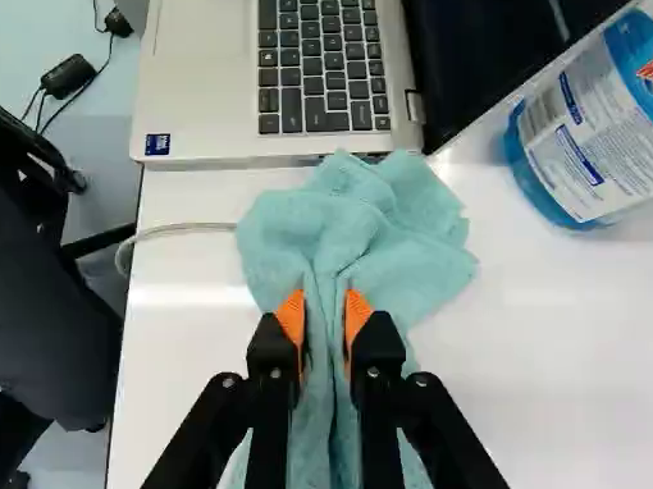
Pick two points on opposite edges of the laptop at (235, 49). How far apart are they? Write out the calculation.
True size ~ 22.0 cm
Edge pixels: (142, 49), (407, 49)
Apparent size = 407 - 142 = 265 px
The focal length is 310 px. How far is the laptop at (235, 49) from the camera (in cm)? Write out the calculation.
Depth = focal length * true size / apparent size = 310 * 22.0 / 265 = 25.7 cm
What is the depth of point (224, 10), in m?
0.260
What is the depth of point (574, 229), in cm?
23.5
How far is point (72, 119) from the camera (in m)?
1.118
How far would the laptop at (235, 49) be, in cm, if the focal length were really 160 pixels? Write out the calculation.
Depth = focal length * true size / apparent size = 160 * 22.0 / 265 = 13.3 cm
